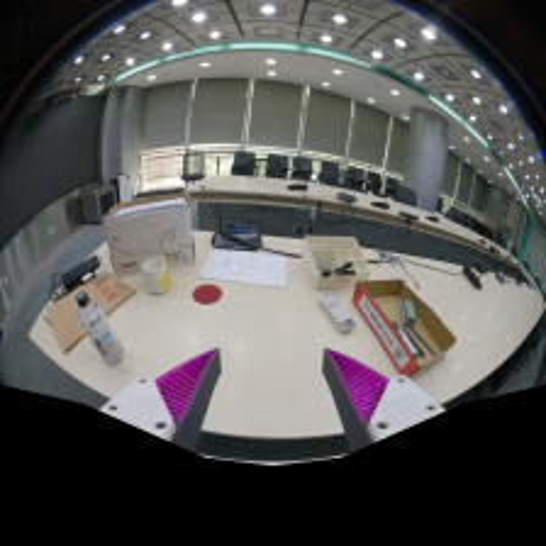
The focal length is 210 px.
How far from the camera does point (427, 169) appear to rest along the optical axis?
3.103m

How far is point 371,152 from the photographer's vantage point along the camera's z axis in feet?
15.971

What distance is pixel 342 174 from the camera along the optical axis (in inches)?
197.56

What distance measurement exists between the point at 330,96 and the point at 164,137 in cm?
430.5

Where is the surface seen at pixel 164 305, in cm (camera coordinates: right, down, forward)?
(-31.8, 9.8, 55.4)

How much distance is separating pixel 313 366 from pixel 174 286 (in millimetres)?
480

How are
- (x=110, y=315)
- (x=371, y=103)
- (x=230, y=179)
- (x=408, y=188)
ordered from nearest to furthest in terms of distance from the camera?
1. (x=110, y=315)
2. (x=230, y=179)
3. (x=408, y=188)
4. (x=371, y=103)

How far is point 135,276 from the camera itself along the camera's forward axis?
64.1 cm

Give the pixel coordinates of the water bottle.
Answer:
[101, 330]

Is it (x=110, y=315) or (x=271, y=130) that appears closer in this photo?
(x=110, y=315)

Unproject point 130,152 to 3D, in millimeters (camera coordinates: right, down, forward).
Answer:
(-3203, -2660, 3306)

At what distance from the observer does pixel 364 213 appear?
6.221ft

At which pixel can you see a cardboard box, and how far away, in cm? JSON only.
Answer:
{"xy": [398, 320], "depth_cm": 59.4}

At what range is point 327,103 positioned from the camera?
402.7 cm

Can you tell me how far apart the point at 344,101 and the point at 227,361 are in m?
6.249

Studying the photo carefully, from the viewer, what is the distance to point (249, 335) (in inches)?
20.12

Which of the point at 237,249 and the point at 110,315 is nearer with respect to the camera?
the point at 110,315

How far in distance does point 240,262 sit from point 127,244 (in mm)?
417

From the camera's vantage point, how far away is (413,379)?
406 millimetres
